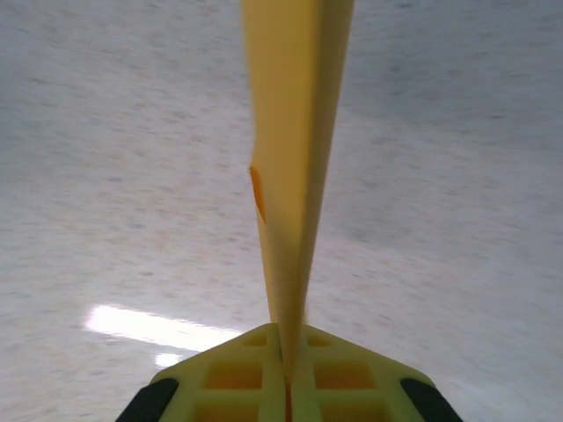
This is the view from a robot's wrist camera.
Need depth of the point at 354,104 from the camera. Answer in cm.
about 24.8 centimeters
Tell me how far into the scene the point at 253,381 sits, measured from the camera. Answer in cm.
about 7.1 centimeters
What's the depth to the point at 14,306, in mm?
about 263 millimeters
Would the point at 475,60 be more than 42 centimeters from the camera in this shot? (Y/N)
N
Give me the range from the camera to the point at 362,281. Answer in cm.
about 25.8 centimeters
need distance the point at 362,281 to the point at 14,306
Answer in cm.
about 26.8 centimeters
